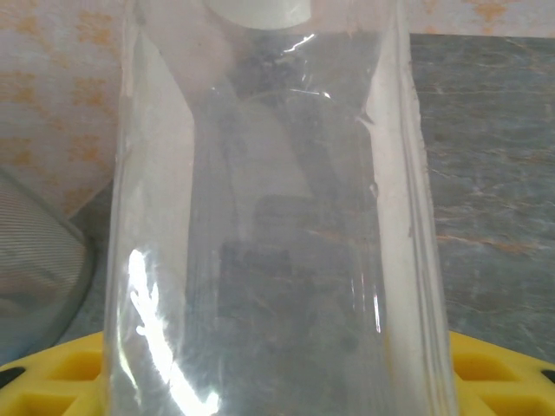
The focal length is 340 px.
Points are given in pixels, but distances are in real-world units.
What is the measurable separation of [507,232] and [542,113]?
0.13 metres

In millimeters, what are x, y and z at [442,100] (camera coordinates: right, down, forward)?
(171, -110, 356)

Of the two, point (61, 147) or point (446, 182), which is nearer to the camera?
point (446, 182)

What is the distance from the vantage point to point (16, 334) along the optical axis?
341mm

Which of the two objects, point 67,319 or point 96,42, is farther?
point 96,42

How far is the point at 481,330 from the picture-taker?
21.9 centimetres

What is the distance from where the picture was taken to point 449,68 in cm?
38.2

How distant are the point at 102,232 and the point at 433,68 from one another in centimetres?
46.5

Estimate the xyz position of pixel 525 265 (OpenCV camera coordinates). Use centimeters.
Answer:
(16.9, 4.2, 23.2)

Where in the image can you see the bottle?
(277,243)

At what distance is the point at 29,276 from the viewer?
344mm

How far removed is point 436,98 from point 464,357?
0.35 meters

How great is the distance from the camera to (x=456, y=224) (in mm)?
269

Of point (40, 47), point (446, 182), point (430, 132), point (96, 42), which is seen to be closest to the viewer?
point (446, 182)

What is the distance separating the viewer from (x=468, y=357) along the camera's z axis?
68 millimetres

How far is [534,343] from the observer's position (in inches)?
8.06

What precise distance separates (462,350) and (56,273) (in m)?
0.41

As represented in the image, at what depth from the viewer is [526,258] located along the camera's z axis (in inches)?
9.22
